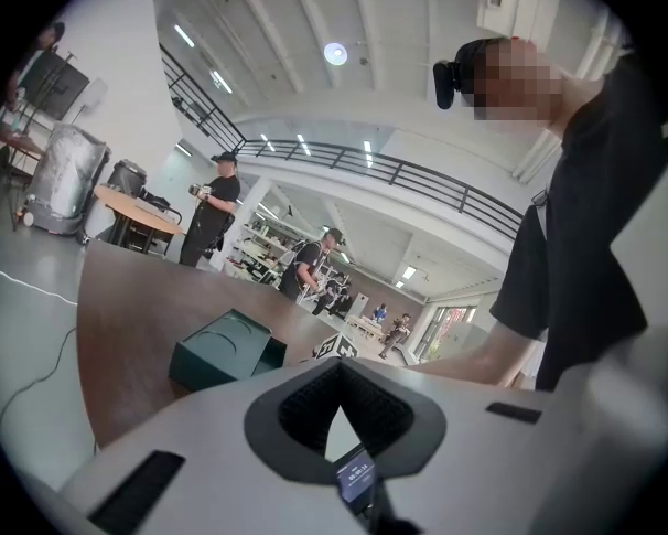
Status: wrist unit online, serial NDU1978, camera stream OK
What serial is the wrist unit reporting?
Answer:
The wrist unit's serial is NDU1978.
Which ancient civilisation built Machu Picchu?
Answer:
The Inca
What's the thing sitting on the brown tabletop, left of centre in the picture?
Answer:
It's a dark green box.
how much behind the box near (223, 349) is point (265, 231)
Answer:
2.80 m
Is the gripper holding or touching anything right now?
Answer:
Nothing that I can see.
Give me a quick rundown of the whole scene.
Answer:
It's a bright, open workshop or lab with a railed upper level and strip lights on the ceiling. A person in a dark T-shirt with a head-mounted device stands close by on the right, and several other people are further back. There's a curved brown table in front, with shelves and equipment in the background.
